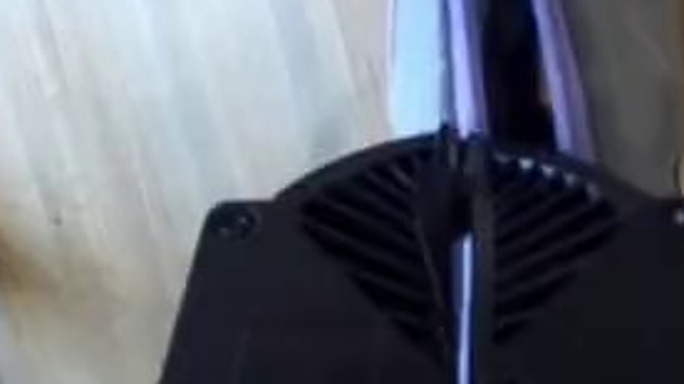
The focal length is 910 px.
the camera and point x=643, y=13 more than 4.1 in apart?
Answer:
Yes.
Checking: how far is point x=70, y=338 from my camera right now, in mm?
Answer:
385 mm from the camera.
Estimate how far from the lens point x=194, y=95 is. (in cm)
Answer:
Maybe 34.2 cm.
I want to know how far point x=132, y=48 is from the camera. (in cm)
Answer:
It's 34.5 cm away.
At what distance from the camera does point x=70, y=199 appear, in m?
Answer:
I'd estimate 0.369 m.
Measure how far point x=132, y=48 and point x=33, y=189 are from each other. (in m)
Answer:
The distance is about 0.073 m.
